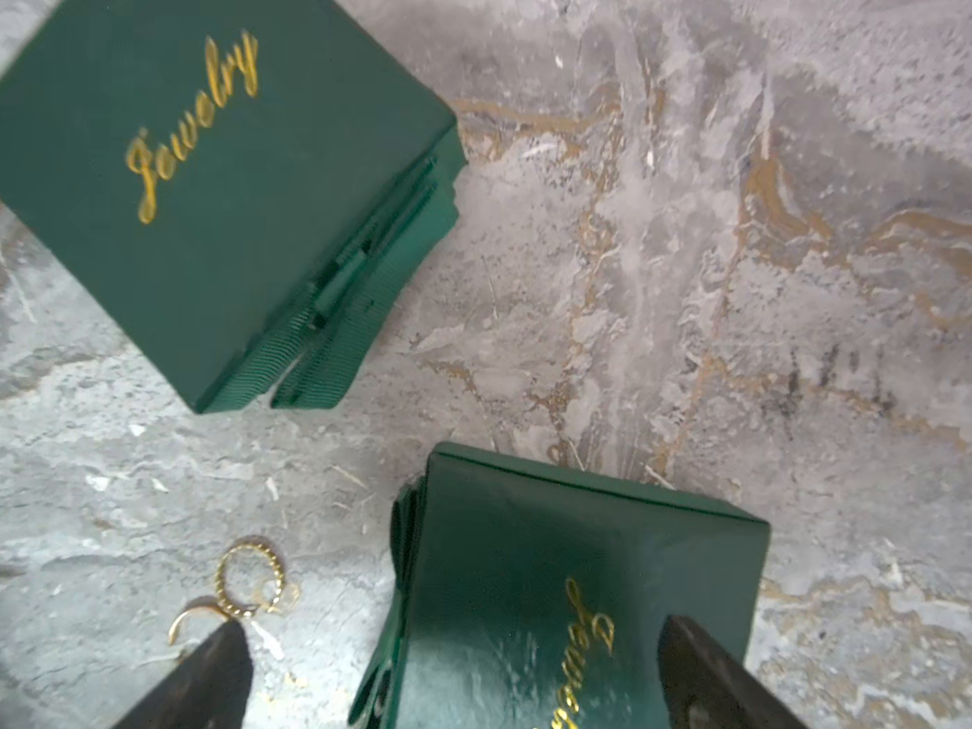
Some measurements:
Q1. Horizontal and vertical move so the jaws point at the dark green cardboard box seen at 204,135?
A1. 6.0 cm left, 8.8 cm up

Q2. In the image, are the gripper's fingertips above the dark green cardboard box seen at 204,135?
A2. no

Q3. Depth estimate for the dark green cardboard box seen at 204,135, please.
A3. 10.7 cm

